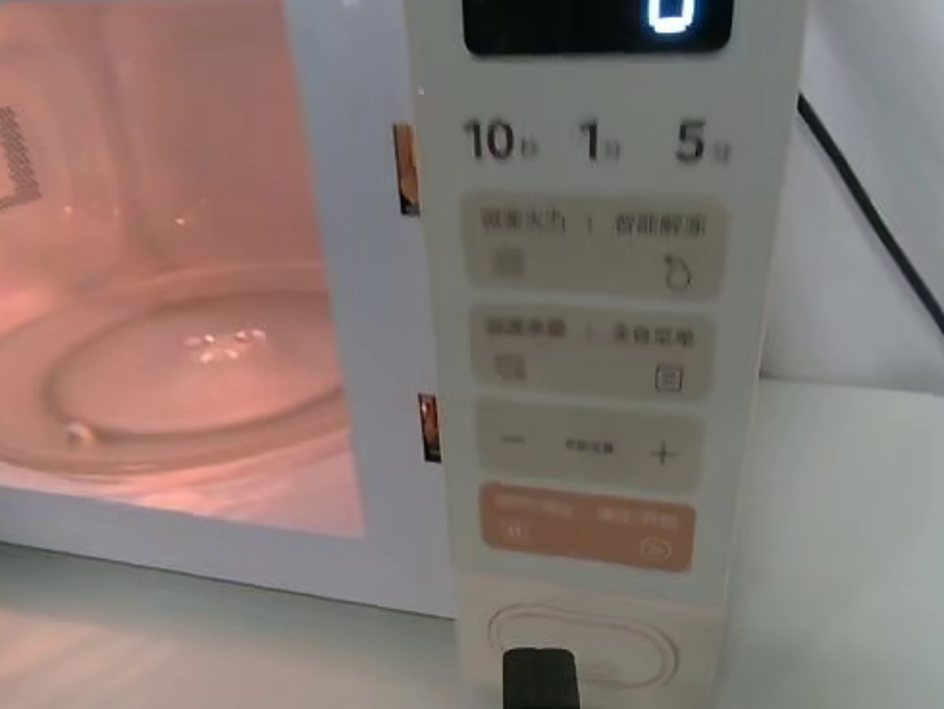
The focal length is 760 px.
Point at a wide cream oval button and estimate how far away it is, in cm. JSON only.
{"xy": [623, 654], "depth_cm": 22.8}
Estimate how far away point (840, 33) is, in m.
0.378
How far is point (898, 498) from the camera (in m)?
0.362
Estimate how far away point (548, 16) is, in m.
0.149
